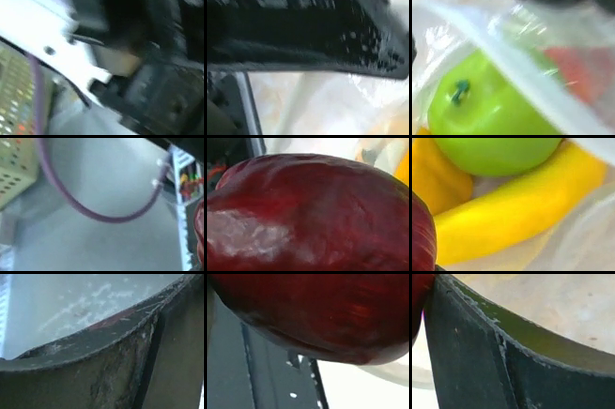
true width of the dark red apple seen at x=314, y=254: 2.9 inches.
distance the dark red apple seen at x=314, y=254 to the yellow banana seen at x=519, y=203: 6.7 inches.
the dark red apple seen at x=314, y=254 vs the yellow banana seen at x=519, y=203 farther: The yellow banana.
